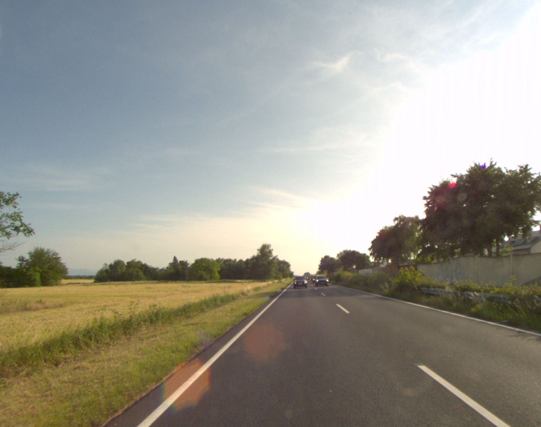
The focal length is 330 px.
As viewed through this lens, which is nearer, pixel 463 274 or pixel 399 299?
pixel 399 299

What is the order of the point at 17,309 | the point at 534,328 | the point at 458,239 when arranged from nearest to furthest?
the point at 534,328 → the point at 17,309 → the point at 458,239

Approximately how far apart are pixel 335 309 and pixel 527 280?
2202 centimetres

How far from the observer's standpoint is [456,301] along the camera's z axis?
13603 millimetres

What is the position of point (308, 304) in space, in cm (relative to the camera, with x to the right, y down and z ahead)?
(223, 519, 1809)

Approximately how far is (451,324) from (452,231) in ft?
130

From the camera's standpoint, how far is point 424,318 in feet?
35.1

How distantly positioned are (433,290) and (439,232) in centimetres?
3190

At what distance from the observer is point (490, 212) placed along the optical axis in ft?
120

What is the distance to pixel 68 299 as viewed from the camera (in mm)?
33494

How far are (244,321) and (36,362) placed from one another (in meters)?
6.42

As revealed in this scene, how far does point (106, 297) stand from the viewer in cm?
3611

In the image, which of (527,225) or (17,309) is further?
(527,225)

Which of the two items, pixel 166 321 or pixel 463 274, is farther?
pixel 463 274

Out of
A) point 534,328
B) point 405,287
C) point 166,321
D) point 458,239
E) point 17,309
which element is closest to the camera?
point 534,328

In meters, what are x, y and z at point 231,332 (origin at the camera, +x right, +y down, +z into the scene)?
(-1.17, 3.72, 9.91)

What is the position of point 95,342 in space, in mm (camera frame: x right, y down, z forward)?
(-5731, 4268, 10790)

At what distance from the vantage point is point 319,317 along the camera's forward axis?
1233cm

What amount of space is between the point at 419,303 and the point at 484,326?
7.70m

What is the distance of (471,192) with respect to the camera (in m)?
39.9

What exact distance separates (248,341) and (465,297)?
1017 cm

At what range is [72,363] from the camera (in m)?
9.29

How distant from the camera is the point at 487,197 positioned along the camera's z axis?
39.5m
